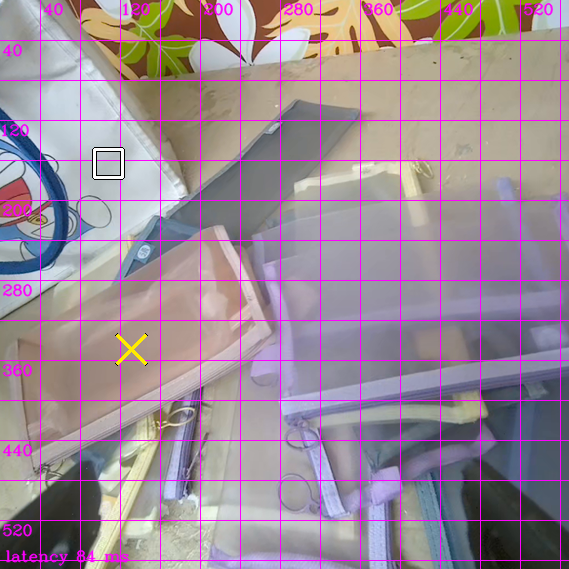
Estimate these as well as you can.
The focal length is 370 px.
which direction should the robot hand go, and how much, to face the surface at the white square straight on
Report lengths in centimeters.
Left by 18.9 cm, up by 1.0 cm.
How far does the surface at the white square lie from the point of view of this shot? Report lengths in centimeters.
39.9 cm.
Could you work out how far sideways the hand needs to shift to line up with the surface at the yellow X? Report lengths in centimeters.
Left by 13.3 cm.
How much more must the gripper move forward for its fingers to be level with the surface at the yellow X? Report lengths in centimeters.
20.1 cm.
